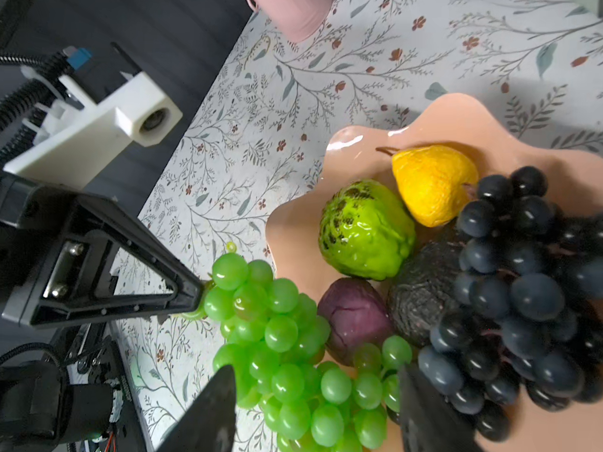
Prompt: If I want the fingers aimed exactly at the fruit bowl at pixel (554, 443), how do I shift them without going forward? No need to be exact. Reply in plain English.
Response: For a straight-on approach to the fruit bowl, shift the end effector 11 centimeters right and 8 centimeters down.

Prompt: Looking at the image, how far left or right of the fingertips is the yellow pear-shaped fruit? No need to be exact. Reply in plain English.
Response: The side-to-side move that centers the gripper on the yellow pear-shaped fruit is 8 centimeters right.

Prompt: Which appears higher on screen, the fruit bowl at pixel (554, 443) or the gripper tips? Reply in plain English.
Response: The gripper tips are higher in the image.

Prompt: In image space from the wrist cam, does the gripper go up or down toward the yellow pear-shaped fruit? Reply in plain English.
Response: For pointing at the yellow pear-shaped fruit, the required shift in the wrist image is up.

